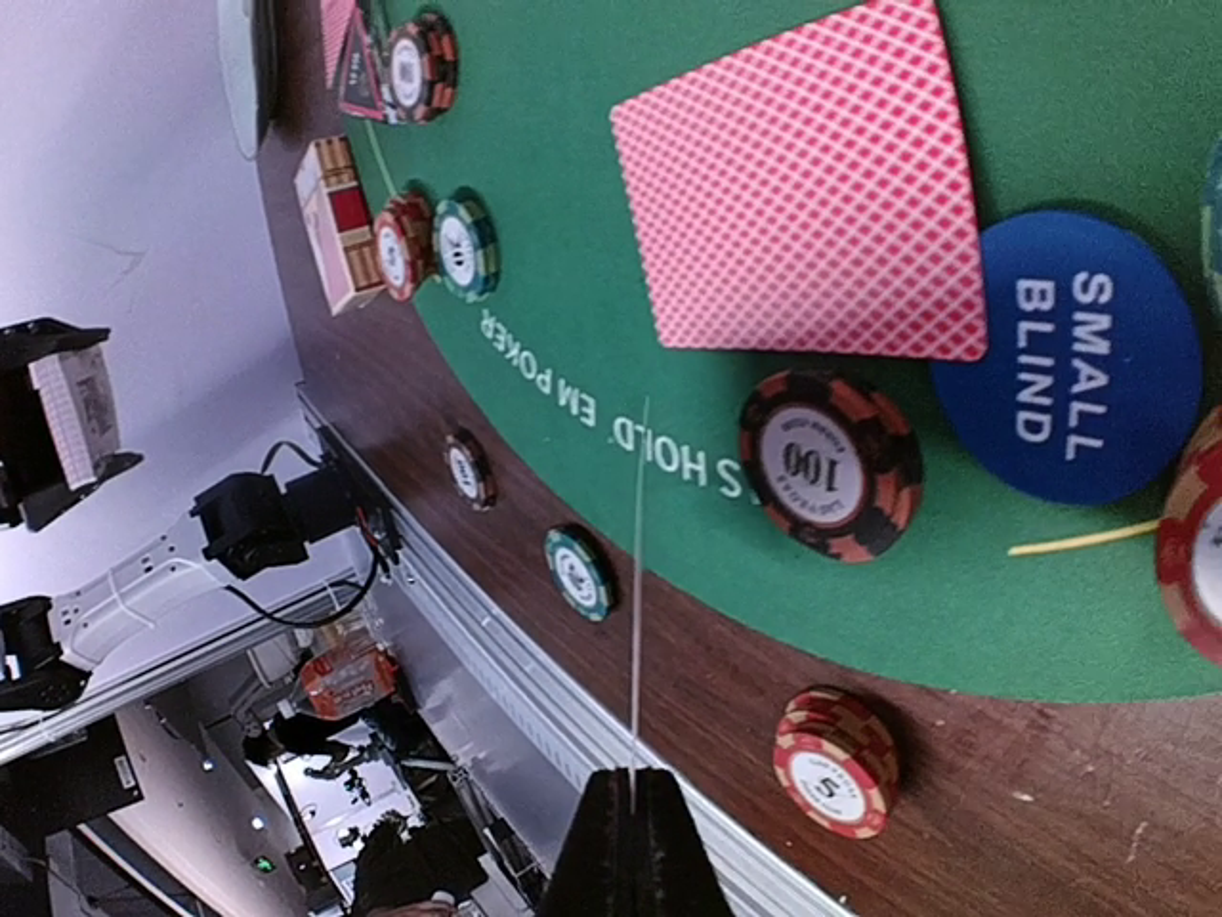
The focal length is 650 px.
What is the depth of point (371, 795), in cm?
343.4
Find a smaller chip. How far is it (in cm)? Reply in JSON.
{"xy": [468, 463], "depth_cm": 30.2}
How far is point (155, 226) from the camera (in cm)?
53.5
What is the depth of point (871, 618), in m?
0.142
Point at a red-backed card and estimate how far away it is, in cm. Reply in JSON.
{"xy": [799, 180], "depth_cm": 11.3}
